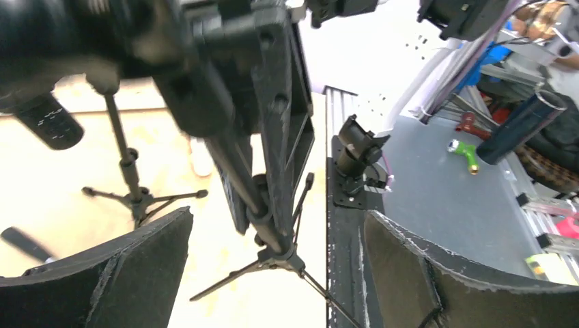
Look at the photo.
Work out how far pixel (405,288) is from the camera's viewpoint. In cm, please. 9.3cm
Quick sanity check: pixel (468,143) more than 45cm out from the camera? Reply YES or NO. YES
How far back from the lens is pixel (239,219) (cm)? 18.3cm
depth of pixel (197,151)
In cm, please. 52.7cm
